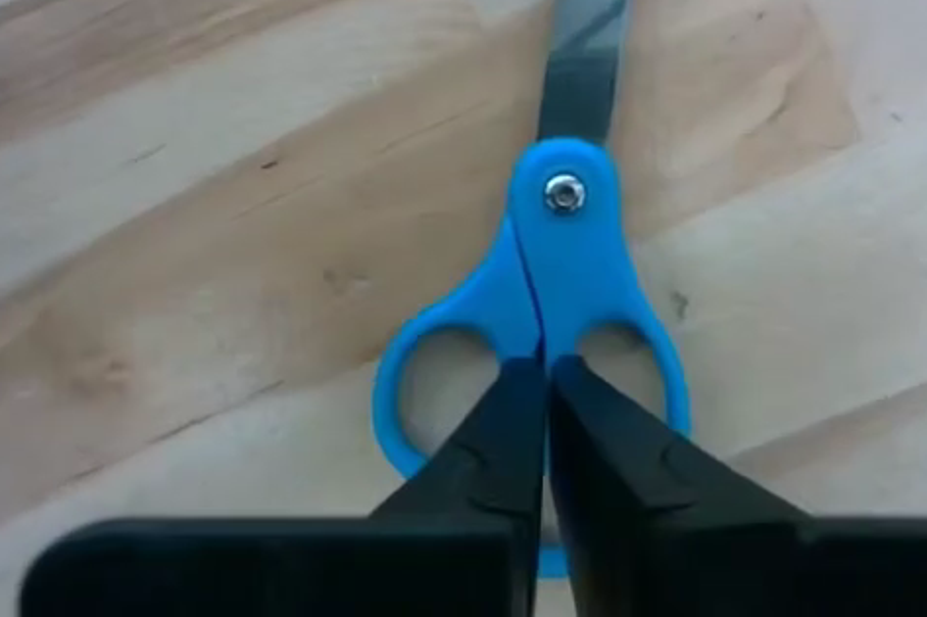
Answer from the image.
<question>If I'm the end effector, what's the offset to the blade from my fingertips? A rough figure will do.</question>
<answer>Right by 0 cm / up by 6 cm / forward by 0 cm</answer>
